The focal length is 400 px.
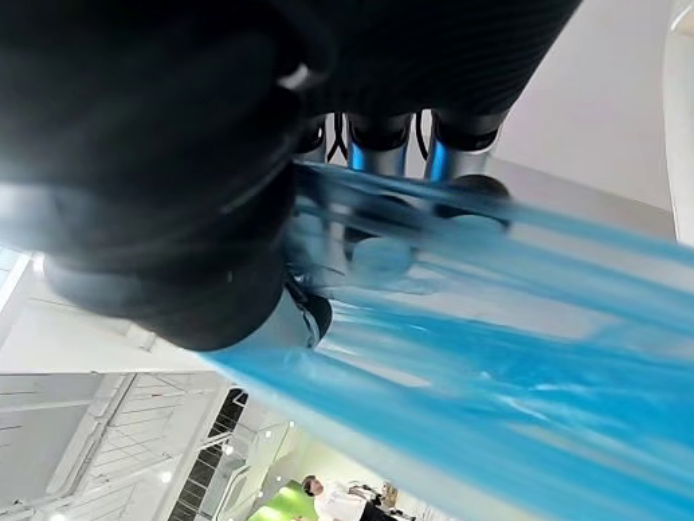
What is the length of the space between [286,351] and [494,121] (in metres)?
0.080

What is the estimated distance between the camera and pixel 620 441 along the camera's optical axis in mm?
105

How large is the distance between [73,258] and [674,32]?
2.771 ft

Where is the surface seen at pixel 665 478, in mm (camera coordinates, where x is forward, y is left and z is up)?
(97, -77, -53)

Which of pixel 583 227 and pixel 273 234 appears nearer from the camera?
pixel 273 234

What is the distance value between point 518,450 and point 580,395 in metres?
0.024

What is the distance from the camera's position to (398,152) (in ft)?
0.395

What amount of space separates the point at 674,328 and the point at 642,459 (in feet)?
0.123

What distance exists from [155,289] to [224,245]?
0.013m

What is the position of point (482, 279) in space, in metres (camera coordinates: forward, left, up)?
(0.120, -0.040, -0.006)

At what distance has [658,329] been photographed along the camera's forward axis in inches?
4.51

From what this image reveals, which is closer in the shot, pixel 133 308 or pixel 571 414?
pixel 133 308

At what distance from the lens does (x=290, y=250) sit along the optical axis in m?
0.111

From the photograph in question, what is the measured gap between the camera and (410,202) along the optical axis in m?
0.110

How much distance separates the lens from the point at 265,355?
0.105 metres

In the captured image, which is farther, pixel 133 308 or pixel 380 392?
pixel 380 392

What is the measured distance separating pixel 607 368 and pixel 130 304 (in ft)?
0.394

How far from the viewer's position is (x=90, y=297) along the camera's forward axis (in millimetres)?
61

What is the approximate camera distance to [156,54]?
40 mm

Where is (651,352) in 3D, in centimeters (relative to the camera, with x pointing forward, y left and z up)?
(11.2, -8.4, -2.6)

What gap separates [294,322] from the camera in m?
0.108
